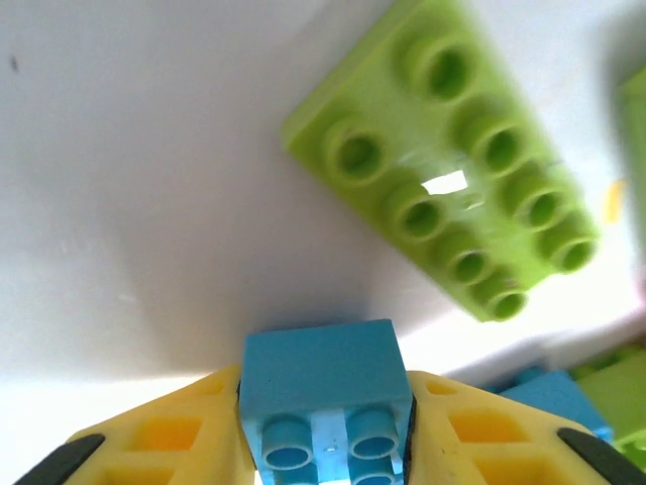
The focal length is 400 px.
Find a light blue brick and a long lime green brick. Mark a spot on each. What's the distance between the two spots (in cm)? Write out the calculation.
Light blue brick: pixel (326, 396), depth: about 7.3 cm
Long lime green brick: pixel (418, 106), depth: about 5.9 cm
Offset in the image plane: about 5.0 cm
Depth offset = 7.3 - 5.9 = 1.4 cm
Distance = sqrt(offset in the image plane^2 + depth offset^2) = sqrt(5.0^2 + 1.4^2) = 5.2 cm
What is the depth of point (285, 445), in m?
0.070
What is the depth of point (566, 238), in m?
0.076
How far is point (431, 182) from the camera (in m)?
0.066
